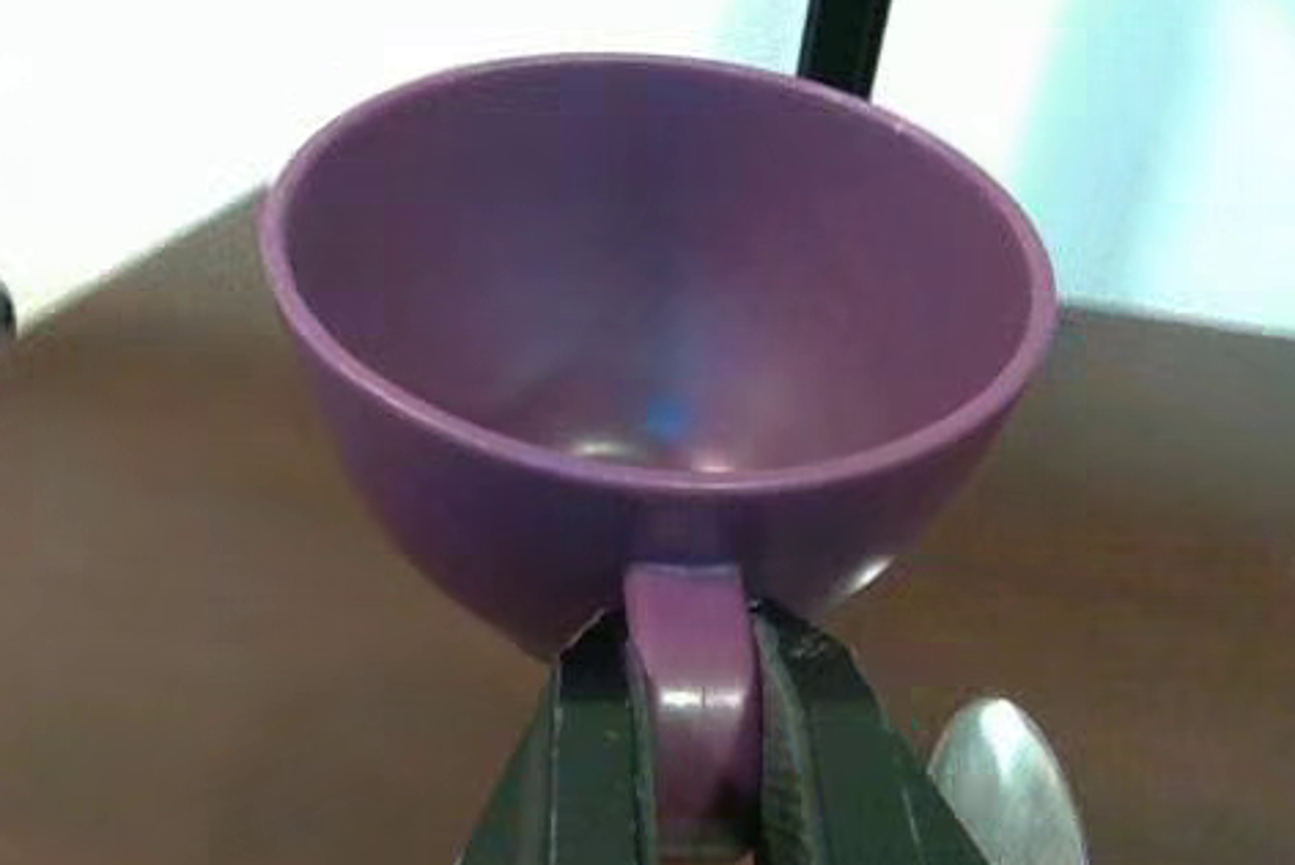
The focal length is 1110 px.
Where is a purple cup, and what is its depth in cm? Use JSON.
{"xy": [659, 333], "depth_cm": 18.8}
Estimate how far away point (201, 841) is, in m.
0.261
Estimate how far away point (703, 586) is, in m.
0.102
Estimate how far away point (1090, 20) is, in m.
0.794
